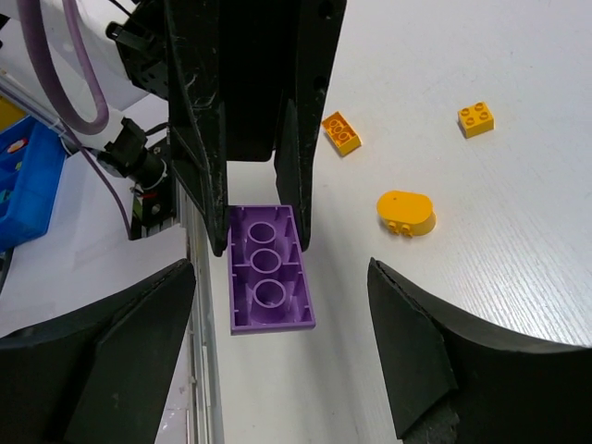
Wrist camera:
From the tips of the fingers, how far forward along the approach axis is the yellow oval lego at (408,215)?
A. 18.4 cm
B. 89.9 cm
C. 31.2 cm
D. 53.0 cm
A
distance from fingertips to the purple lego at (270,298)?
1.4 cm
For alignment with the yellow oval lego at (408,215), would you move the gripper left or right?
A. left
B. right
B
